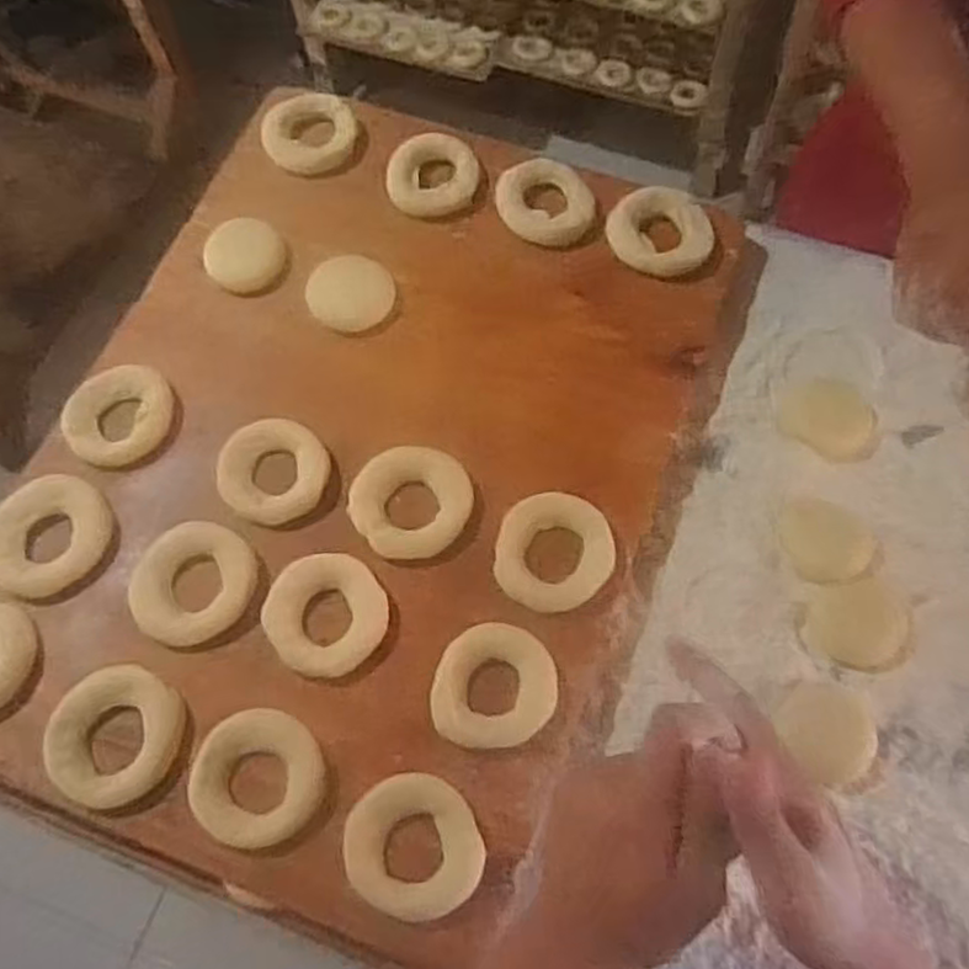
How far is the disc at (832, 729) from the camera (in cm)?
56.2
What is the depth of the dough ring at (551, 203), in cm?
69.6
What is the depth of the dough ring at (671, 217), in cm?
68.2
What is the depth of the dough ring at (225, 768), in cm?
52.4
